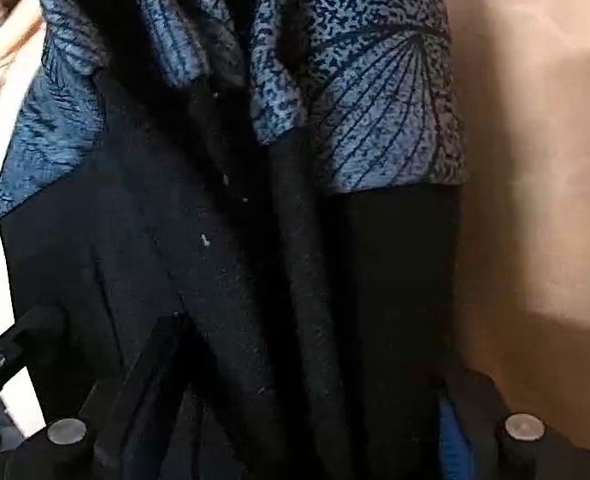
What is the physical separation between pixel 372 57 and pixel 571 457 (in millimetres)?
69

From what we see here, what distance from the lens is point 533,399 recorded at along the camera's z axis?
4.88 inches

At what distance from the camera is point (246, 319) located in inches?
3.13

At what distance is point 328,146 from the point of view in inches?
3.05

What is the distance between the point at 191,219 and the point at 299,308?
2.1 centimetres

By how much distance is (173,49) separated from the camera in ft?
0.21

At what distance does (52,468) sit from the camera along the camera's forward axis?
0.211ft

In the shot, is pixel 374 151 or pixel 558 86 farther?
pixel 558 86

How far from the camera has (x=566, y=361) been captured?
11.6 centimetres

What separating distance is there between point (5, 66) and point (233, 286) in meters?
0.46

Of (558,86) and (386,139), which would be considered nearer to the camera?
(386,139)

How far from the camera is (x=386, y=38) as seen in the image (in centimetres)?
7.7

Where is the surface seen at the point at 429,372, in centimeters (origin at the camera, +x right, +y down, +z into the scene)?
(2.3, 2.3, 8.7)

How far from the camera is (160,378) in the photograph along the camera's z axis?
8.8 centimetres

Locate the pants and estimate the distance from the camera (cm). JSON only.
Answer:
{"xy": [269, 281], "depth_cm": 8.2}

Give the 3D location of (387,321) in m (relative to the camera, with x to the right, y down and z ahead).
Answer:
(0.015, 0.013, 0.083)
